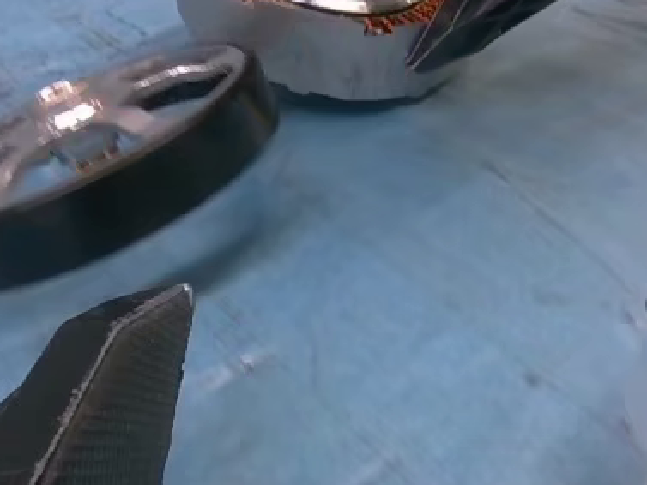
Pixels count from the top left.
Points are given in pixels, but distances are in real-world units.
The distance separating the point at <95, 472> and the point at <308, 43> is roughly 13.6 cm.
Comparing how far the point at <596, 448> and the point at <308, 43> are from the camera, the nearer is the point at <596, 448>.
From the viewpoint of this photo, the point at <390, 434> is 11.2 cm away.
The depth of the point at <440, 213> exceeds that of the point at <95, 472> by 8.9 cm.
